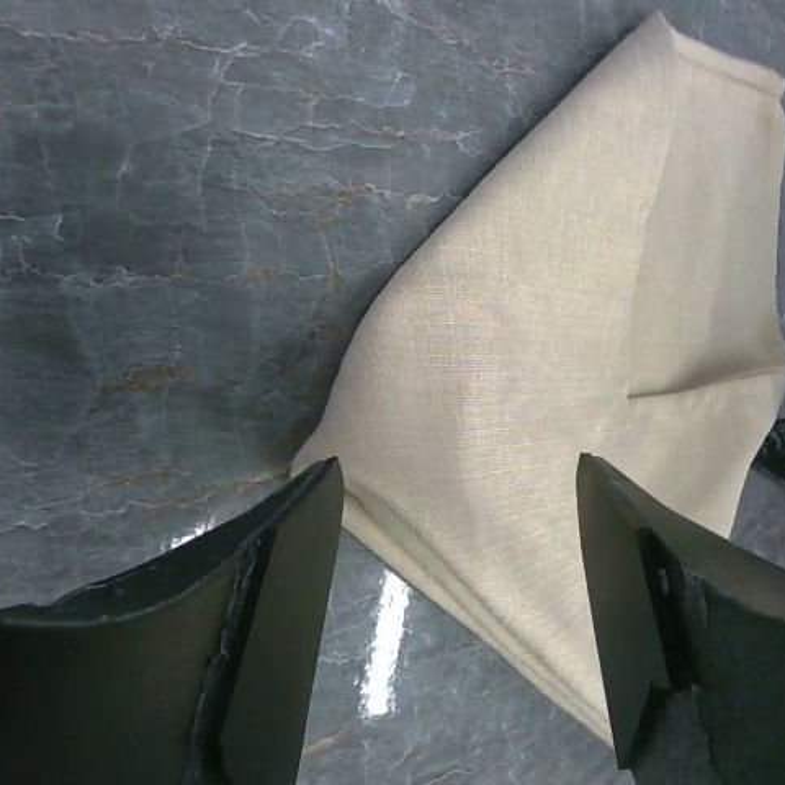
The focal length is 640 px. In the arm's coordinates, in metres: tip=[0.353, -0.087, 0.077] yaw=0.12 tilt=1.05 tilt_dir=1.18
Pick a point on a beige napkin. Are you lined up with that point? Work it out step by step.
Beige napkin: pixel (589, 306)
Going straight down, the gripper lands at: (332, 452)
Gap right in the image ≈ 0.120 m
Gap up in the image ≈ 0.052 m
Image right, in the arm's axes = (cos(yaw), sin(yaw)) = (cos(0.12), sin(0.12)) = (0.993, 0.120)
Image up, in the arm's axes = (-sin(yaw), cos(yaw)) = (-0.120, 0.993)
Move = gap right × image right + gap up × image up = 0.120 × (0.993, 0.120) + 0.052 × (-0.120, 0.993) = (0.113, 0.066) m
New position = tip + move = (0.353, -0.087) + (0.113, 0.066) = (0.466, -0.021) m
Length of the move = √(0.113² + 0.066²) = 0.131 m
Lined up (within 0.02 m)? 0.131 ≥ 0.02, so no
